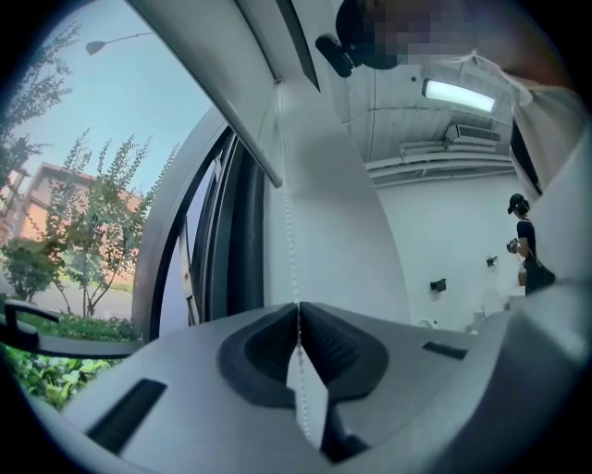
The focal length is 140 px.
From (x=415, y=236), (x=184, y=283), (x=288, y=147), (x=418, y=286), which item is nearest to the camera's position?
(x=184, y=283)

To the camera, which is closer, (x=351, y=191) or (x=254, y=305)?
(x=254, y=305)

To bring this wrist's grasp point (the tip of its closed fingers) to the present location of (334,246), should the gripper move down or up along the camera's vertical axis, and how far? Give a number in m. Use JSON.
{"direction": "up", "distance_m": 0.035}

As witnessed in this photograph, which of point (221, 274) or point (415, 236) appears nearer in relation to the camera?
point (221, 274)

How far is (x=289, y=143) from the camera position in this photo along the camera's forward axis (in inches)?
13.64

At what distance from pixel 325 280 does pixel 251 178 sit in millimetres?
258

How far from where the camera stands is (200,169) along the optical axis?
30.6 cm

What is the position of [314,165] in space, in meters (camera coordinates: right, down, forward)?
(0.039, -0.158, 0.292)

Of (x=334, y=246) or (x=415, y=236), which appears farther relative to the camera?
(x=415, y=236)

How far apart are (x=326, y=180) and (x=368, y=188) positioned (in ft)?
0.272

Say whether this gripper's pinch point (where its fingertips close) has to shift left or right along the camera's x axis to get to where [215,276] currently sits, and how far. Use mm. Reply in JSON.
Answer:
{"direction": "left", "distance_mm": 124}

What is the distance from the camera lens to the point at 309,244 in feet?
0.773

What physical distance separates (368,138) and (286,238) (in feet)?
6.263

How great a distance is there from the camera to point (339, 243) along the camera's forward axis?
218mm

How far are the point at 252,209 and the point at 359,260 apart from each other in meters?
0.208

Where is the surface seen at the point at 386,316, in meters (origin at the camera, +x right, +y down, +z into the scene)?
(0.127, 0.114, 0.161)

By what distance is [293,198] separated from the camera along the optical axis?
0.279 meters

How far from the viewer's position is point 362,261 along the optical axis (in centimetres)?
19.8

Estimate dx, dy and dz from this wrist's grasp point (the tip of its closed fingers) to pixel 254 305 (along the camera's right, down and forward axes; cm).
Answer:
(-7.3, 5.7, 8.9)

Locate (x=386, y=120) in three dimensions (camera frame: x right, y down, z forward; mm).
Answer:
(1047, -1344, 1183)

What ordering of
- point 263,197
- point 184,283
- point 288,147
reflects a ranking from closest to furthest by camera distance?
point 184,283, point 263,197, point 288,147

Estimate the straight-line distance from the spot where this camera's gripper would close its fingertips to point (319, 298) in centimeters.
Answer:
10.4

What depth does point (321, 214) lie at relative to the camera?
24.6cm

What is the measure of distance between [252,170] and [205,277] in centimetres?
24.3

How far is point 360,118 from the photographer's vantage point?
3.981ft

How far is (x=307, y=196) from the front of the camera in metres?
0.269

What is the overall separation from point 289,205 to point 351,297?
0.199 metres
